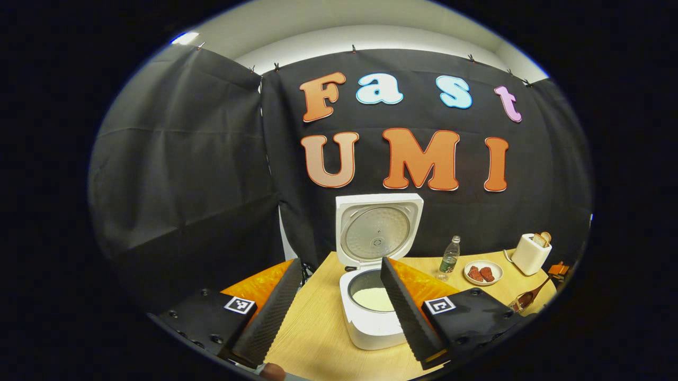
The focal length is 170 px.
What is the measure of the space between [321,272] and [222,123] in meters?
0.940

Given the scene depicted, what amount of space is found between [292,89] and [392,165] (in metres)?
0.796

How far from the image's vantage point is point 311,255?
3.615 ft

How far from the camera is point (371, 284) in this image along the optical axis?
475mm

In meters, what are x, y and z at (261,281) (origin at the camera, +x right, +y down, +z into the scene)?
(-0.056, 0.074, 0.097)

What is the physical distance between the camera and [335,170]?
2.826 feet

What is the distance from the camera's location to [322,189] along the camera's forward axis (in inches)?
36.39

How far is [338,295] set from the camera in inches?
20.34

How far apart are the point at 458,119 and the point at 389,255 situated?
74.9 centimetres

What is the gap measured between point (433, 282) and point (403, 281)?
0.022 metres

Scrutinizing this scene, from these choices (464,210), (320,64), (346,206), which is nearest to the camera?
(346,206)

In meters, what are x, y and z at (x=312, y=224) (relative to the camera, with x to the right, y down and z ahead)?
(-0.173, 0.236, 1.072)

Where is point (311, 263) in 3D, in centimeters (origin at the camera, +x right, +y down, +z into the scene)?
(-19.9, 58.0, 110.5)

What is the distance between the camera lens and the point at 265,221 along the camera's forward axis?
2.921 ft

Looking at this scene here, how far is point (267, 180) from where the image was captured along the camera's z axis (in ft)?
3.088

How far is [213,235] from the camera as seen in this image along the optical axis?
549 millimetres

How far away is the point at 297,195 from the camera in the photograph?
1023mm

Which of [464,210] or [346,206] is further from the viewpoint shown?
[464,210]

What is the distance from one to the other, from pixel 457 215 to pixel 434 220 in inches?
5.08

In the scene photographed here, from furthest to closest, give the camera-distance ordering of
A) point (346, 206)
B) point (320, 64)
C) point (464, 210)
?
1. point (320, 64)
2. point (464, 210)
3. point (346, 206)

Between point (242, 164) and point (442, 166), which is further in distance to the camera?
point (242, 164)

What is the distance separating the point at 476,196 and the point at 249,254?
119.5 centimetres

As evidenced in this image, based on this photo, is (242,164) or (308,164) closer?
(242,164)
